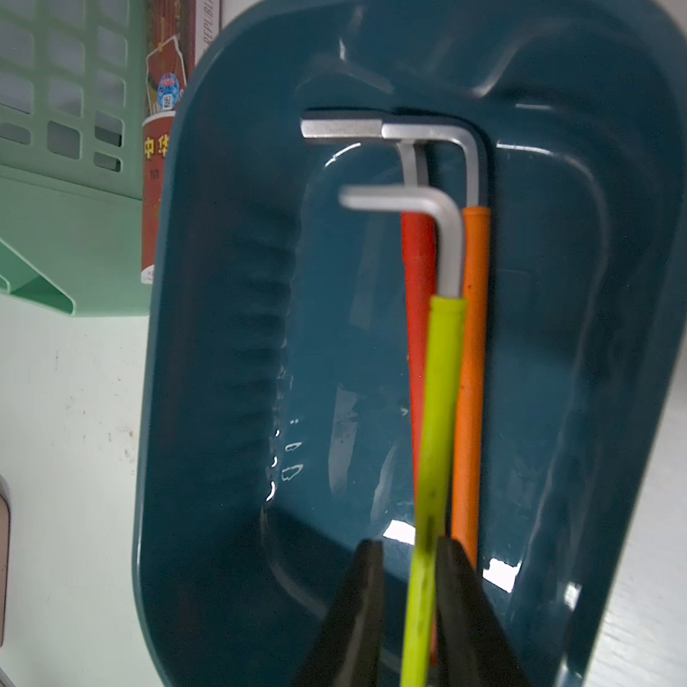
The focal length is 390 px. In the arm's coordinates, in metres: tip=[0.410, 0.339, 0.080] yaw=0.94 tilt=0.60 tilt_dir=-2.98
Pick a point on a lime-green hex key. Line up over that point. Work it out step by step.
Lime-green hex key: pixel (442, 380)
Where the gripper would land: (471, 470)
Gap right in the picture ≈ 0.011 m (measured in the arm's xy plane; from this camera angle, the point appears left of the landing spot)
Gap up in the picture ≈ 0.044 m
Picture right, in the arm's axes = (cos(yaw), sin(yaw)) = (cos(0.94), sin(0.94)) = (0.590, 0.808)
Picture up, in the arm's axes = (-sin(yaw), cos(yaw)) = (-0.808, 0.590)
Move = gap right × picture right + gap up × picture up = 0.011 × (0.590, 0.808) + 0.044 × (-0.808, 0.590) = (-0.029, 0.035) m
Goal = tip + move = (0.410, 0.339) + (-0.029, 0.035) = (0.381, 0.374) m
Distance to move = √((-0.029)² + 0.035²) = 0.045 m
Lined up already (within 0.02 m)? 0.045 ≥ 0.02, so no
